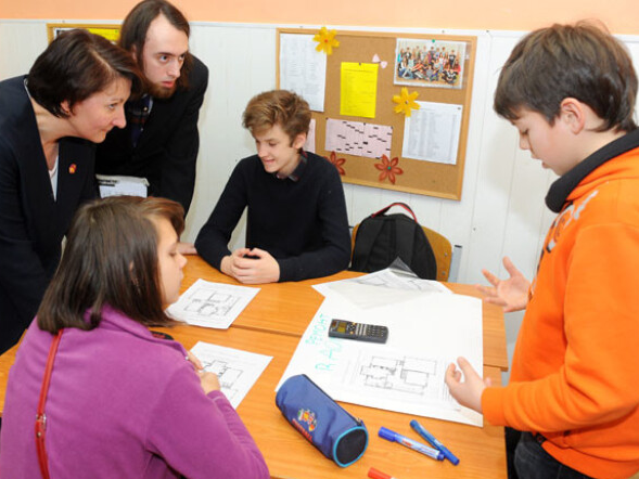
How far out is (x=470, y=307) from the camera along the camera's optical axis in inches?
68.2

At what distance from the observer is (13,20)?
9.83 ft

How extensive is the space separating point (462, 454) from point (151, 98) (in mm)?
1576

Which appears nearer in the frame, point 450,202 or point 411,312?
point 411,312

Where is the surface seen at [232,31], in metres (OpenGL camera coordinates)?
(-0.40, 0.97, -2.65)

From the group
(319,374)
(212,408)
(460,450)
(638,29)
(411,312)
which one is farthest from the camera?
(638,29)

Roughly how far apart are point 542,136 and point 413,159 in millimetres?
1486

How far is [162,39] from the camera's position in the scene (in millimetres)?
1866

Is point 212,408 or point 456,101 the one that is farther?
point 456,101

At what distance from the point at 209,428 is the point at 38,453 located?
10.5 inches

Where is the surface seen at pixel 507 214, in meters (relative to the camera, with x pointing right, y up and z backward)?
(0.80, 0.11, -2.42)

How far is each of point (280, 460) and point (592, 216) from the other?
729 millimetres

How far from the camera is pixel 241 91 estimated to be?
107 inches

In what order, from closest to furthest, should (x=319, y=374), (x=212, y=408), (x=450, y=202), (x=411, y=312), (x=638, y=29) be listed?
1. (x=212, y=408)
2. (x=319, y=374)
3. (x=411, y=312)
4. (x=638, y=29)
5. (x=450, y=202)

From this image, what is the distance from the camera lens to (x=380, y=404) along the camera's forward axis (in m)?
1.27

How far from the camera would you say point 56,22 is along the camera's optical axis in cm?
290

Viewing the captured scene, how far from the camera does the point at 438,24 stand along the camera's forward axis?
2.30 metres

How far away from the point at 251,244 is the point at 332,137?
650 mm

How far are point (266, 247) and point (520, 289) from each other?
43.5 inches

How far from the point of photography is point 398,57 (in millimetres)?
2354

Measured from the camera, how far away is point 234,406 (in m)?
1.26

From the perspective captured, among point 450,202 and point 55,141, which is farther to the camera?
point 450,202

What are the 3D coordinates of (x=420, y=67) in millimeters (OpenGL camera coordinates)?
(413, 704, -2333)
